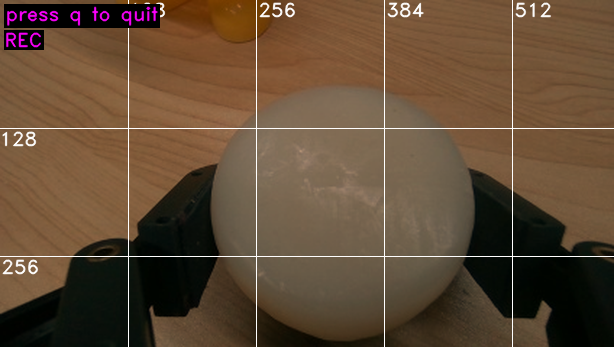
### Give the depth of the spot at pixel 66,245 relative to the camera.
~11.0 cm

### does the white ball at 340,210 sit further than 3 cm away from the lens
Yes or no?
Yes

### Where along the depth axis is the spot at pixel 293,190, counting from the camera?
~6.9 cm

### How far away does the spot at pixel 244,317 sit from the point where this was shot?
~9.5 cm

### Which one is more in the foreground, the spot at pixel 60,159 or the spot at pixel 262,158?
The spot at pixel 262,158

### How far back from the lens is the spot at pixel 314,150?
~7.3 cm

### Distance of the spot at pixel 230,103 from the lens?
~13.5 cm

